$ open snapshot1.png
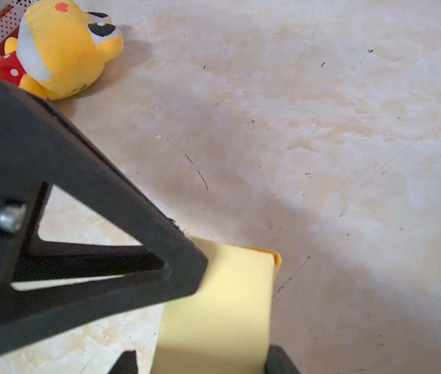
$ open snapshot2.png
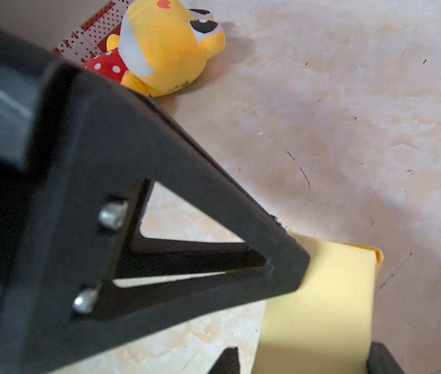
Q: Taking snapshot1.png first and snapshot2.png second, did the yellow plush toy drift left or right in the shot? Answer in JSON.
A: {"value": "right"}
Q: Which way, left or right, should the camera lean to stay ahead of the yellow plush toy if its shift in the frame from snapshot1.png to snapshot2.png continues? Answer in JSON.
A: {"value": "right"}
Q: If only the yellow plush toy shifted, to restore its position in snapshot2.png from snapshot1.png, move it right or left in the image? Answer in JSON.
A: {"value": "right"}
